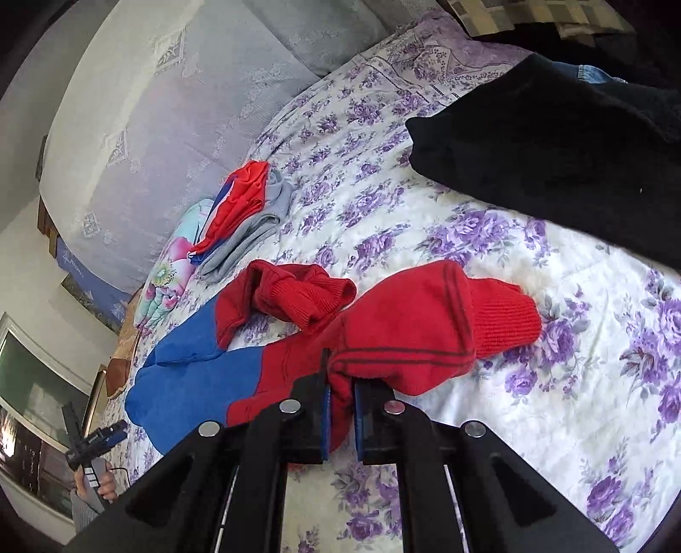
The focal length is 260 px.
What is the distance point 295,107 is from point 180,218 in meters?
0.65

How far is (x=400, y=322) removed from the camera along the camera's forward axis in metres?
0.10

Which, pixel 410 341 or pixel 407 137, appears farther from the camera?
pixel 407 137

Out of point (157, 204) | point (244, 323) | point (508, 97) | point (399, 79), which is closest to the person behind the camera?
point (508, 97)

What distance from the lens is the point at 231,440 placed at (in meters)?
0.07

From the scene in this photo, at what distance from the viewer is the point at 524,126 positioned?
136 millimetres

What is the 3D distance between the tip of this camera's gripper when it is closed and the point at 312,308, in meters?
0.07

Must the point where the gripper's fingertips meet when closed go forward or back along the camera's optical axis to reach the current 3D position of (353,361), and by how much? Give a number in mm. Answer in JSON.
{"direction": "back", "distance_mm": 32}

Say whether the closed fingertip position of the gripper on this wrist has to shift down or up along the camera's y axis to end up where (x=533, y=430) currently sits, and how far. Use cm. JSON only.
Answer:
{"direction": "down", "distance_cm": 2.2}

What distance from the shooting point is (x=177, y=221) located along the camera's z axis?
2.961ft

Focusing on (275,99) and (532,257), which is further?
(275,99)

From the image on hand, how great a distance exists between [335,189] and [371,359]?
1.075ft

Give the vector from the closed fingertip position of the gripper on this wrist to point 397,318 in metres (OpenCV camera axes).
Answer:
(0.020, -0.026, -0.029)

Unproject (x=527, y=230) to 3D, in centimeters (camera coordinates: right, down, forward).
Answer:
(11.5, -3.7, 13.1)

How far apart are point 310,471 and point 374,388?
0.09 meters

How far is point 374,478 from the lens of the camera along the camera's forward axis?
0.11 m

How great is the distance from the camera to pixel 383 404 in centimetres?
8.3

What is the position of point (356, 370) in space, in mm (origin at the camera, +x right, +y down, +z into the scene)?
(5, 30, 96)

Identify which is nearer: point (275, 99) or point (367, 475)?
point (367, 475)

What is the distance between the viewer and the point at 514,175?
143mm

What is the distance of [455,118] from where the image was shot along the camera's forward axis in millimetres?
206

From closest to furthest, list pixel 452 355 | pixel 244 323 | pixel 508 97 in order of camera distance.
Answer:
pixel 452 355
pixel 508 97
pixel 244 323

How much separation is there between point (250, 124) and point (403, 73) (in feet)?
1.55

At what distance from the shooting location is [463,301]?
94mm

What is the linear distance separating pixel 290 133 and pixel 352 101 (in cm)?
19.9

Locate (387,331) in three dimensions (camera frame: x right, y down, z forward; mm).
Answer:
(17, 16, 99)

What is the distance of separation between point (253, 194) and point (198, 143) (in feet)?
1.76
